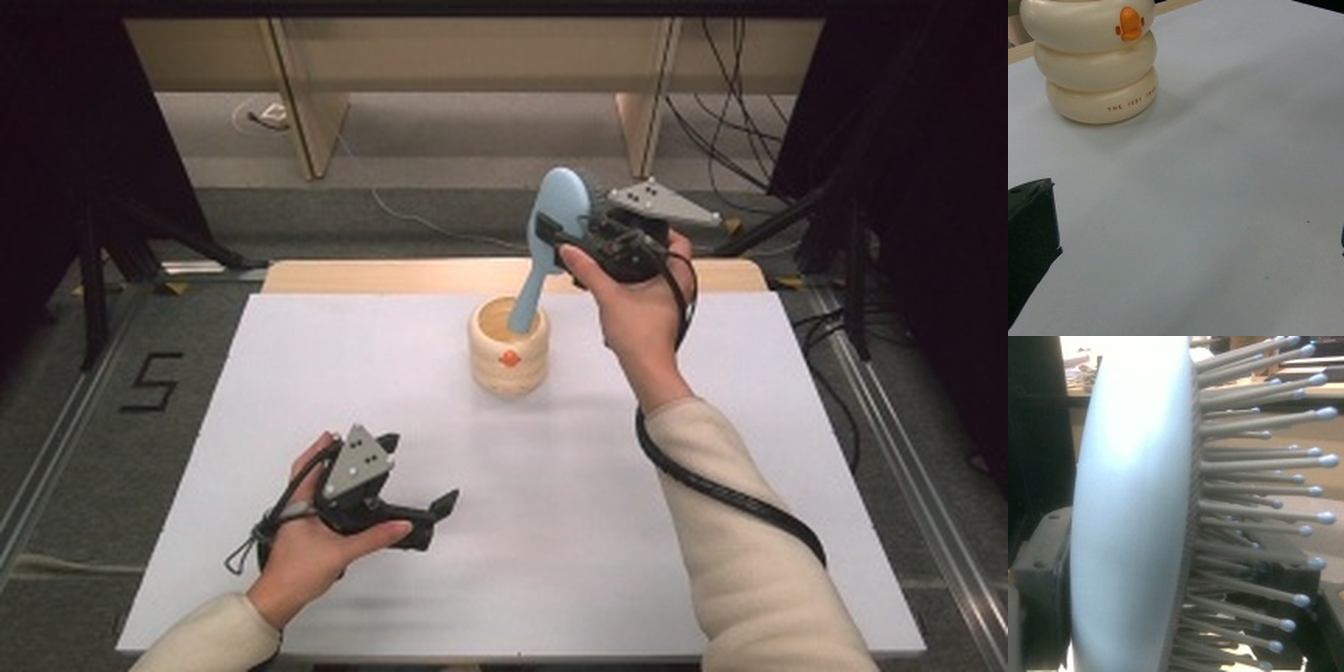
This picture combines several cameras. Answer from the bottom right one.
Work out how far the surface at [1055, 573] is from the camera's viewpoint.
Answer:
approx. 0.073 m
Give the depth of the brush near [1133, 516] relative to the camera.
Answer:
approx. 0.061 m
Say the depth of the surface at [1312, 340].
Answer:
approx. 1.627 m
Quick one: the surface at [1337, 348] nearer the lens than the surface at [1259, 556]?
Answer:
no
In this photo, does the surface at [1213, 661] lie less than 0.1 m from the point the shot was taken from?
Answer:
yes
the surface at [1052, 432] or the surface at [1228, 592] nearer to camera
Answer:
the surface at [1228, 592]
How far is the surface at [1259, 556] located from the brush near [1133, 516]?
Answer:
approx. 0.030 m
